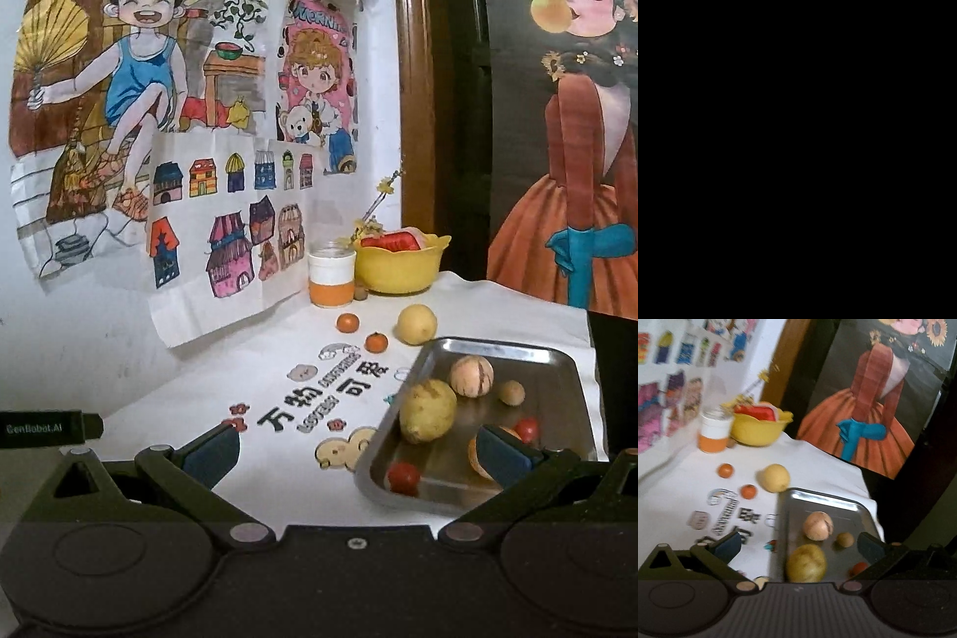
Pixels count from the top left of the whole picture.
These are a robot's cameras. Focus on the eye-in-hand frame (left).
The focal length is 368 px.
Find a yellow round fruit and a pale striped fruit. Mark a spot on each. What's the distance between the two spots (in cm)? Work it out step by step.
Yellow round fruit: at (417, 324), depth ≈ 48.3 cm
Pale striped fruit: at (471, 376), depth ≈ 37.2 cm
Offset across the image ≈ 7.0 cm
Depth offset = 48.3 - 37.2 = 11.1 cm
Distance = √(offset across the image² + depth offset²) = √(7.0² + 11.1²) = 13.1 cm
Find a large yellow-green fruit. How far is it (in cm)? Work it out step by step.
Position in the image: (428, 410)
Edge pixels: (399, 410), (456, 410)
Apparent size = 456 - 399 = 57 px
True size ≈ 5.1 cm
Distance = focal length · true size / apparent size = 368 · 5.1 / 57 = 32.9 cm
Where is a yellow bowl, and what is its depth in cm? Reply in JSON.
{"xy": [400, 270], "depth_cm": 63.6}
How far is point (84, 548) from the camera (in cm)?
3.9
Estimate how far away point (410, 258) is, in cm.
61.8
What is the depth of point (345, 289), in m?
0.627
